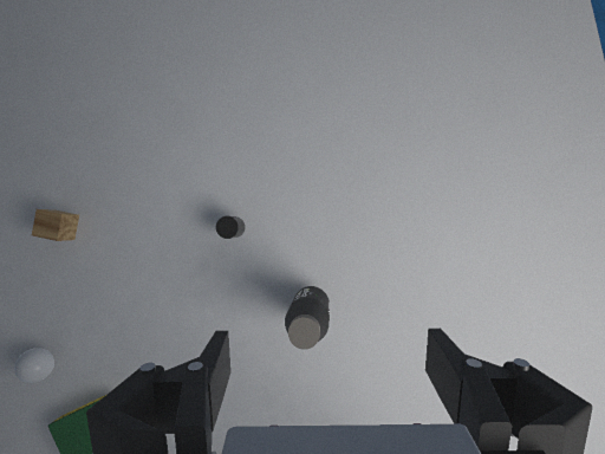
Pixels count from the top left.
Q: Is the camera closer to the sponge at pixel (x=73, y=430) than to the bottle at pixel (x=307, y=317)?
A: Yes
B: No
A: B
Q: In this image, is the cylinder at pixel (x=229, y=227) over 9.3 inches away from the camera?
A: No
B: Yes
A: B
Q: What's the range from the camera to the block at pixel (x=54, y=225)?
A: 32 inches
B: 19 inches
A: B
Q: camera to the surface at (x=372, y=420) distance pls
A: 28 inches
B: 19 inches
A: B
